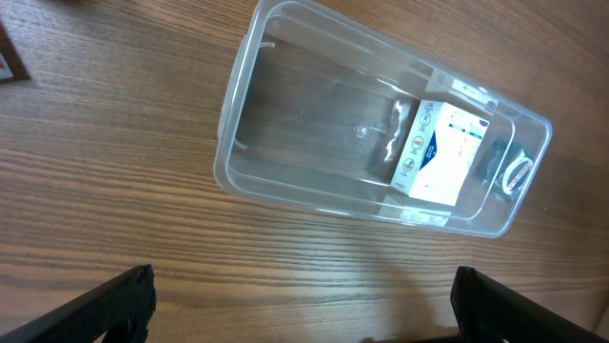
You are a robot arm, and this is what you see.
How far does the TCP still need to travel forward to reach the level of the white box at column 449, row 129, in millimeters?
244 millimeters more.
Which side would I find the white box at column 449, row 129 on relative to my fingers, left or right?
The answer is right.
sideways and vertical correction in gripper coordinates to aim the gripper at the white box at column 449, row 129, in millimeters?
Shift 154 millimeters to the right and 31 millimeters down.
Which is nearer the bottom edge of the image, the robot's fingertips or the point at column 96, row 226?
The robot's fingertips are nearer the bottom of the image than the point at column 96, row 226.
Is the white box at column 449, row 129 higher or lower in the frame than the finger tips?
The white box at column 449, row 129 is higher in the frame.
